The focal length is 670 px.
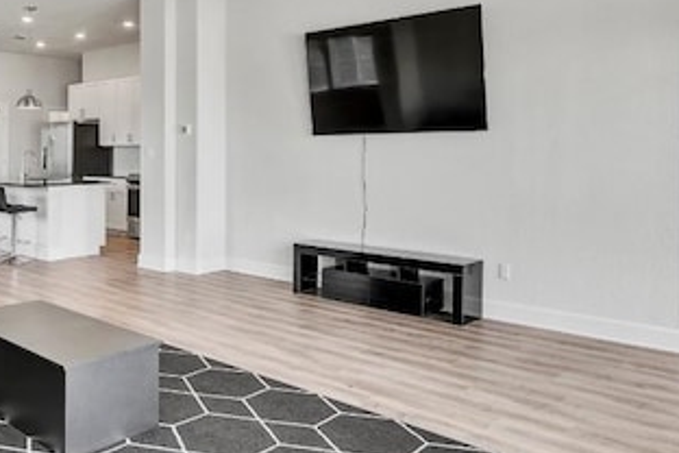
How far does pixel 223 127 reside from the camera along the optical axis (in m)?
7.11

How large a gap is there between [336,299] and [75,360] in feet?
10.8

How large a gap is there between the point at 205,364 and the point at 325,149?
2.84 m

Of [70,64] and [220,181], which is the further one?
[70,64]

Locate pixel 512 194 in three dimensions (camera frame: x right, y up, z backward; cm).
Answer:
(129, 26, -536)

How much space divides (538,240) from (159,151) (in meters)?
3.96

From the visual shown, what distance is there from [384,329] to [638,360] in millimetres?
1612

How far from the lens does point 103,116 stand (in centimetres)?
1031

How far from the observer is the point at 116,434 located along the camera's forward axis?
300cm

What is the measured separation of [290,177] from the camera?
6647 mm

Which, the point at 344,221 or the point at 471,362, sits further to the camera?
the point at 344,221

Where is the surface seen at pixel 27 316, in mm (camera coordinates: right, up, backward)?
(-1668, -481, -3454)

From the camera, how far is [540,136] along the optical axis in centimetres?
519

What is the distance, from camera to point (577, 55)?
499 centimetres

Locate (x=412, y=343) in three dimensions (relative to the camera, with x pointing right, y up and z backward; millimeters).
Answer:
(463, -770, -4790)

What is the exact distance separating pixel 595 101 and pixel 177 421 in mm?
3568

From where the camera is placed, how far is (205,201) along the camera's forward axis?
22.9 ft

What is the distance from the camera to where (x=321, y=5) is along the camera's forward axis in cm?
624

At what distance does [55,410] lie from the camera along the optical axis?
2842 mm

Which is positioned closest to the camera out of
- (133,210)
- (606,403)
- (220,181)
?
(606,403)

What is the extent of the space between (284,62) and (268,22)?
1.52ft

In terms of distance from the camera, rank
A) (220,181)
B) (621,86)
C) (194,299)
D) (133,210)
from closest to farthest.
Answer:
(621,86), (194,299), (220,181), (133,210)

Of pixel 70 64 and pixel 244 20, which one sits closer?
pixel 244 20
